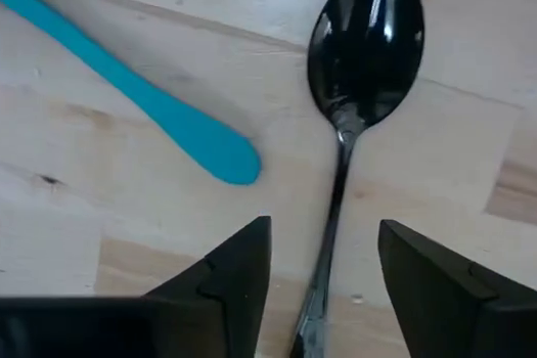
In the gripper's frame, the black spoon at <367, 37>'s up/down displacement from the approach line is 0.060 metres up.
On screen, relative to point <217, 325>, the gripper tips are higher.
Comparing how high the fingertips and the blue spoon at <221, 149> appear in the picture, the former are lower.
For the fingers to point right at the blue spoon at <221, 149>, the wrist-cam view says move up.
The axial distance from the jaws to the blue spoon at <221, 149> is 0.026 metres.
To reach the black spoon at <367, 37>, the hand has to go right.
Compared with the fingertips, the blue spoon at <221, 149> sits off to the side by 0.039 metres to the left.
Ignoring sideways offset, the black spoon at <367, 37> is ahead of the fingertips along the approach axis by 0.022 metres.
